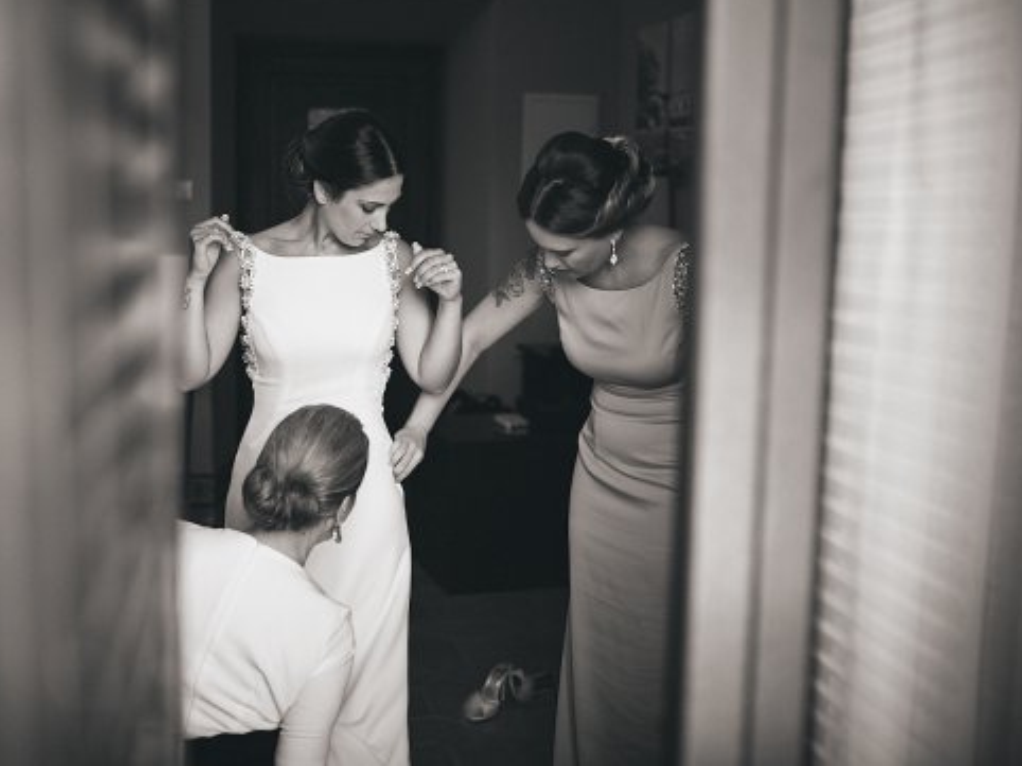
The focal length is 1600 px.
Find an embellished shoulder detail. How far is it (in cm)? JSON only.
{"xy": [395, 296], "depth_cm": 308.6}
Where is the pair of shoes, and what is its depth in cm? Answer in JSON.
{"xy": [503, 690], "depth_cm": 381.9}
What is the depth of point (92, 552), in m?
1.568
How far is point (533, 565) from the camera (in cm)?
470.1
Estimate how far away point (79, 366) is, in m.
1.547
